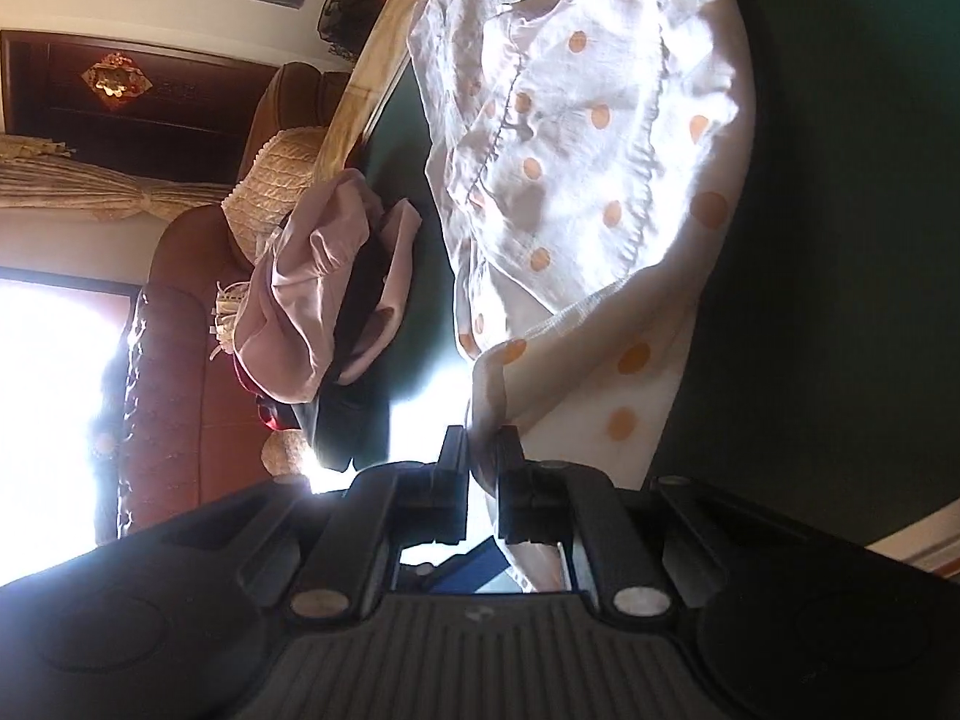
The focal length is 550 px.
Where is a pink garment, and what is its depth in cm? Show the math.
Location: (289, 312)
Opposite edges: (276, 398), (377, 196)
Apparent span = √((377 − 276)² + (398 − 196)²) = 226 px
Real span ≈ 23.3 cm
Depth = focal length × real span ÷ apparent span = 550 × 23.3 ÷ 226 = 56.7 cm
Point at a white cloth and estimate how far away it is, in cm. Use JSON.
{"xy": [577, 41], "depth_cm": 26.5}
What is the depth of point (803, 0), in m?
0.169
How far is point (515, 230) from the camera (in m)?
0.301
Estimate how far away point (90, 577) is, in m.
0.050
